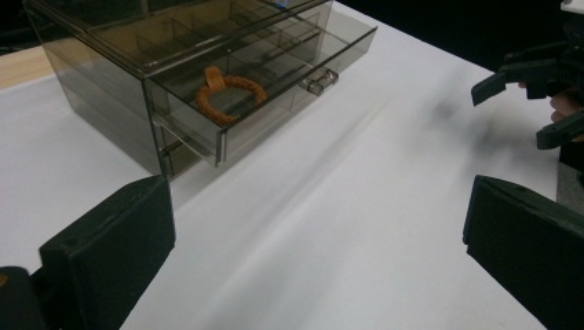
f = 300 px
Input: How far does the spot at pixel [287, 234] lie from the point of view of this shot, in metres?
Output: 0.244
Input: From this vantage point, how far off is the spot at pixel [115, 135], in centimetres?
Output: 25.8
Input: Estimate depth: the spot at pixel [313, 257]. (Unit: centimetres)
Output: 23.5
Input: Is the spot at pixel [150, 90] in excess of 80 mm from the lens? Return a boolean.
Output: True
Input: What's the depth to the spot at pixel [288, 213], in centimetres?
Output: 25.7
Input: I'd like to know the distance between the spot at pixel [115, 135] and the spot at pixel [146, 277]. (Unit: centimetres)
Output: 22.5
